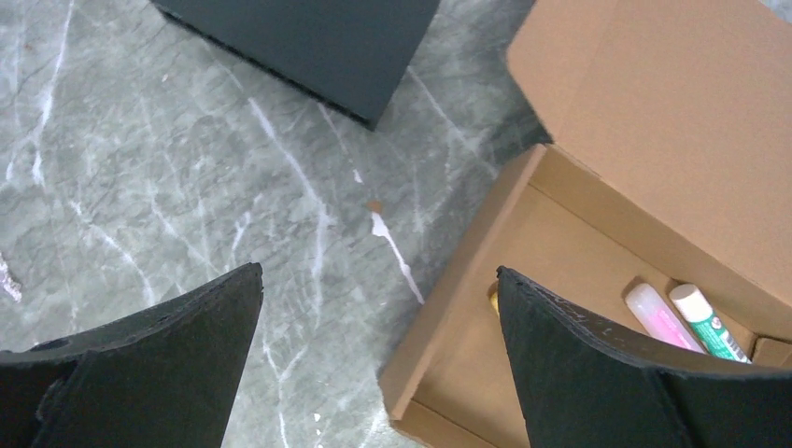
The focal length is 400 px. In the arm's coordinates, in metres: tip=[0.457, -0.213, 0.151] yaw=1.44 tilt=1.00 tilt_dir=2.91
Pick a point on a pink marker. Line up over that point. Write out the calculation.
Pink marker: pixel (647, 305)
Spot straight below the gripper: (358, 270)
Gap right in the picture ≈ 0.210 m
Gap up in the picture ≈ -0.023 m
Picture right, in the arm's axes = (cos(yaw), sin(yaw)) = (cos(1.44), sin(1.44)) = (0.130, 0.991)
Picture up, in the arm's axes = (-sin(yaw), cos(yaw)) = (-0.991, 0.130)
Move = gap right × picture right + gap up × picture up = 0.210 × (0.130, 0.991) + (-0.023) × (-0.991, 0.130) = (0.050, 0.205) m
New position = tip + move = (0.457, -0.213) + (0.050, 0.205) = (0.507, -0.008) m
Distance to move = √(0.050² + 0.205²) = 0.211 m
Already lined up (within 0.02 m)? 0.211 ≥ 0.02, so no
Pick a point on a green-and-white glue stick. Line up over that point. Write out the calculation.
Green-and-white glue stick: pixel (688, 299)
Spot straight below the gripper: (358, 270)
Gap right in the picture ≈ 0.239 m
Gap up in the picture ≈ -0.018 m
Picture right, in the arm's axes = (cos(yaw), sin(yaw)) = (cos(1.44), sin(1.44)) = (0.130, 0.991)
Picture up, in the arm's axes = (-sin(yaw), cos(yaw)) = (-0.991, 0.130)
Move = gap right × picture right + gap up × picture up = 0.239 × (0.130, 0.991) + (-0.018) × (-0.991, 0.130) = (0.049, 0.235) m
New position = tip + move = (0.457, -0.213) + (0.049, 0.235) = (0.506, 0.022) m
Distance to move = √(0.049² + 0.235²) = 0.240 m
Already lined up (within 0.02 m)? 0.240 ≥ 0.02, so no
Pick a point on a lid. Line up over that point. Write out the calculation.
Lid: pixel (653, 78)
Spot straight below the gripper: (358, 270)
Gap right in the picture ≈ 0.194 m
Gap up in the picture ≈ 0.131 m
Picture right, in the arm's axes = (cos(yaw), sin(yaw)) = (cos(1.44), sin(1.44)) = (0.130, 0.991)
Picture up, in the arm's axes = (-sin(yaw), cos(yaw)) = (-0.991, 0.130)
Move = gap right × picture right + gap up × picture up = 0.194 × (0.130, 0.991) + 0.131 × (-0.991, 0.130) = (-0.105, 0.209) m
New position = tip + move = (0.457, -0.213) + (-0.105, 0.209) = (0.352, -0.004) m
Distance to move = √((-0.105)² + 0.209²) = 0.234 m
Already lined up (within 0.02 m)? 0.234 ≥ 0.02, so no
